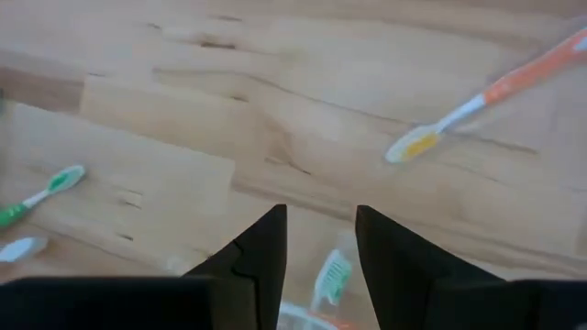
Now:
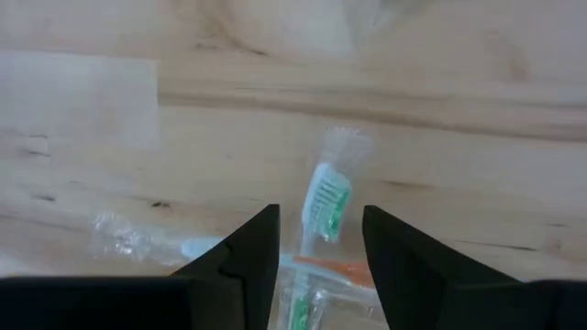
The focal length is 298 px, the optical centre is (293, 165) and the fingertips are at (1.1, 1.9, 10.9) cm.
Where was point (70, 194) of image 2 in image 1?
[146, 238]
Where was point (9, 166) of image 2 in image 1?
[106, 209]
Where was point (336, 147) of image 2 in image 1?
[346, 240]
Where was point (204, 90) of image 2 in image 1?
[264, 187]
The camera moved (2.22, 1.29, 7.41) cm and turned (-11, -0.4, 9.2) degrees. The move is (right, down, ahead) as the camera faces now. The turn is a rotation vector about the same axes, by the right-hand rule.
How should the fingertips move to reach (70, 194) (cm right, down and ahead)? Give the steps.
Match in image 1: (146, 238)
Lens distortion: small
With the camera's turn undone = (146, 238) rotated by (11, 0.4, -9.2) degrees = (162, 201)
Shift in x = 162 − 70 = 92 px
Pixels from centre = 162 − 293 = -131 px
Depth = (focal length × move right − pixels from centre × move ahead) / shift = (298 × 2.22 − (-131) × 7.41) / 92 = (661.56 − (-970.71)) / 92 = 1632.27 / 92 = 17.7 cm
Right of the camera ≈ -13.5 cm
Down from the camera ≈ 1.7 cm
Offset = (right, down, depth) − fingertips = (-13.5, 1.7, 17.7) − (1.1, 1.9, 10.9) = (-14.6, -0.2, 6.8) cm
Would closing now pinch that exact spot? no
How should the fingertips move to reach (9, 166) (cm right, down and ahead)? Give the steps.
Match in image 1: (106, 209)
Lens distortion: small
With the camera's turn undone = (106, 209) rotated by (11, 0.4, -9.2) degrees = (117, 180)
Shift in x = 117 − 9 = 108 px
Pixels from centre = 117 − 293 = -176 px
Depth = (focal length × move right − pixels from centre × move ahead) / shift = (298 × 2.22 − (-176) × 7.41) / 108 = (661.56 − (-1304.16)) / 108 = 1965.72 / 108 = 18.2 cm
Right of the camera ≈ -17.6 cm
Down from the camera ≈ 0.0 cm
Offset = (right, down, depth) − fingertips = (-17.6, 0.0, 18.2) − (1.1, 1.9, 10.9) = (-18.7, -1.9, 7.3) cm
Would closing now pinch that exact spot? no
